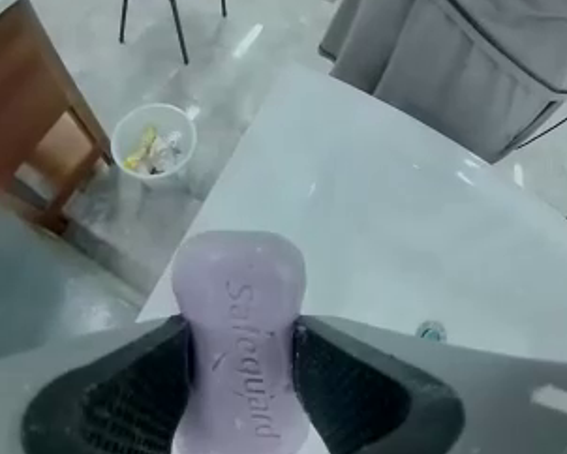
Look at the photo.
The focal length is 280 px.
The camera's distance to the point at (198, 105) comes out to 1139 mm.
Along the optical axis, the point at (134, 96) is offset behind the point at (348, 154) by 789 mm.
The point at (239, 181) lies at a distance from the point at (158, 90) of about 1160 mm.
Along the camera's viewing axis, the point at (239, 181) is 259 mm out.
